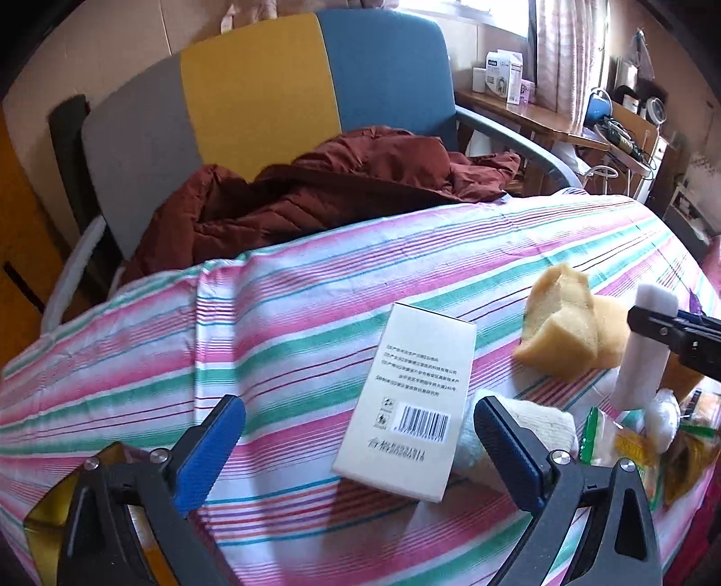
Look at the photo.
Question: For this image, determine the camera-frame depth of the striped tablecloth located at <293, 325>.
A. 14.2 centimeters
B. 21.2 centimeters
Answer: B. 21.2 centimeters

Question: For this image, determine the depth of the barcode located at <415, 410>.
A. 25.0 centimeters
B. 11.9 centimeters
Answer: B. 11.9 centimeters

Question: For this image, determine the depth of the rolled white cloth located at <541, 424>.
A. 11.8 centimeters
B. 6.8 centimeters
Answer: A. 11.8 centimeters

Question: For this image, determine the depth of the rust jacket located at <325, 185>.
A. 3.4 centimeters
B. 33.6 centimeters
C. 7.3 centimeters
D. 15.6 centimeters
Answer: B. 33.6 centimeters

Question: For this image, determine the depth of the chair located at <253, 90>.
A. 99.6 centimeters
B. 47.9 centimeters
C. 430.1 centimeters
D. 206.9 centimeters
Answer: B. 47.9 centimeters

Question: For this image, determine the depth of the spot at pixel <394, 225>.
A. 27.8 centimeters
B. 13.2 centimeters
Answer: A. 27.8 centimeters

